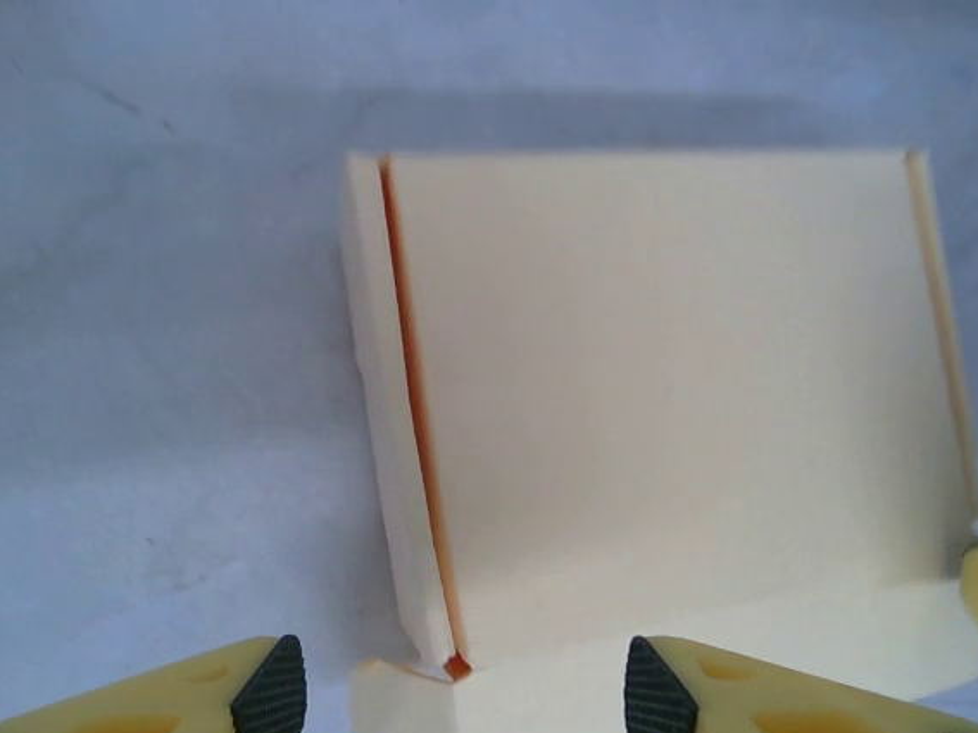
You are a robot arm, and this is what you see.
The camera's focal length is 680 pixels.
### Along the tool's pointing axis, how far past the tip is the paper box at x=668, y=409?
7cm

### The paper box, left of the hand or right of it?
right

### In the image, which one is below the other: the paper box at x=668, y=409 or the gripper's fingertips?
the gripper's fingertips

